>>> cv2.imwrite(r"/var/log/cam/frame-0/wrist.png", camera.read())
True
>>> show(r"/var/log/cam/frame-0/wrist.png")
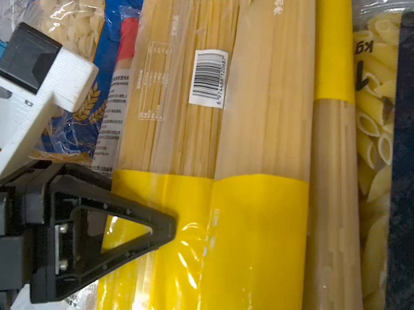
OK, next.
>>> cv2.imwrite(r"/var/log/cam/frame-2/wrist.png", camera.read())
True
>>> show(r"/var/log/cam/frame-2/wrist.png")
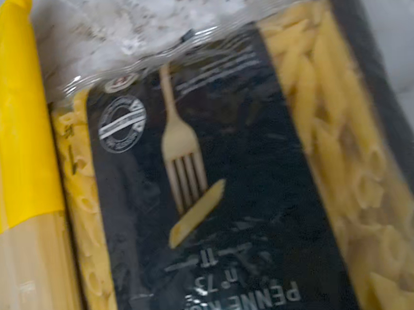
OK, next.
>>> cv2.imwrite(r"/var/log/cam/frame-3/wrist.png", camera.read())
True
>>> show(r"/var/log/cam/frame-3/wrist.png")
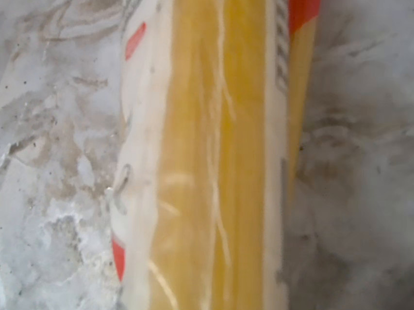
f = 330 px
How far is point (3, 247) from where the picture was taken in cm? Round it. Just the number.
14
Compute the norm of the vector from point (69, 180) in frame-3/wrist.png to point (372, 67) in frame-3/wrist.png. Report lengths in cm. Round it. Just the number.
12
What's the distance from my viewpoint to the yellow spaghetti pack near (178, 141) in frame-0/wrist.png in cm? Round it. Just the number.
21
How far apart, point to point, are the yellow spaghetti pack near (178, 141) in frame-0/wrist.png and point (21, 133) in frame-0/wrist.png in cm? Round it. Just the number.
9
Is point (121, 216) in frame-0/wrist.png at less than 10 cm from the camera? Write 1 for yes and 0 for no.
0
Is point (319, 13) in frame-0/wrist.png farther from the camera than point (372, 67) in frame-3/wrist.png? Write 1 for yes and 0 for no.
1
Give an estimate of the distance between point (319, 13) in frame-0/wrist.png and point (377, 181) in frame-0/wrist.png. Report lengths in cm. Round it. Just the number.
10
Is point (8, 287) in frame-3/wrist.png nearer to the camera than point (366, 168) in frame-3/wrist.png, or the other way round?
point (366, 168) in frame-3/wrist.png
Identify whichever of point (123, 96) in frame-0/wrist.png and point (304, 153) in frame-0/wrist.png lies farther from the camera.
point (123, 96) in frame-0/wrist.png
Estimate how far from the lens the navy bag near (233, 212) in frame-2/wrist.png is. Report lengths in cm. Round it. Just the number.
15
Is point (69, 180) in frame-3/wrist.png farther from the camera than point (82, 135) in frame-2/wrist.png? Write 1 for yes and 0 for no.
0
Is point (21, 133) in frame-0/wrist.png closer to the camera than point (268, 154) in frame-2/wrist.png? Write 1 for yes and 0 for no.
0
